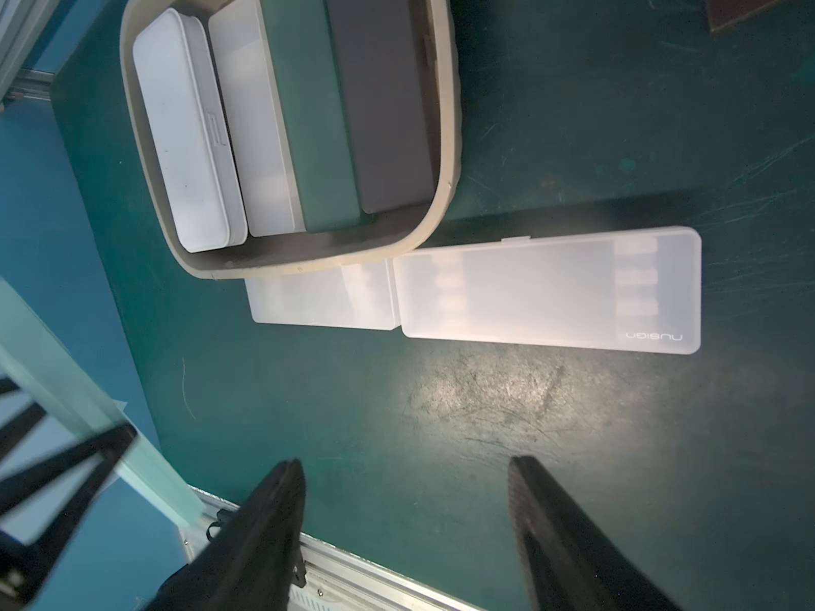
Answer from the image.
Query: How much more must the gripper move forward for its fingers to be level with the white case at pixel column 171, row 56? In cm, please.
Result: I'd say 30.0 cm.
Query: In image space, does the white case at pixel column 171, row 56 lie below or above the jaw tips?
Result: The white case at pixel column 171, row 56 appears above the jaw tips in the image.
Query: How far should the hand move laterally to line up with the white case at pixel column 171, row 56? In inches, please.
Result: 8.2 in to the left, approximately.
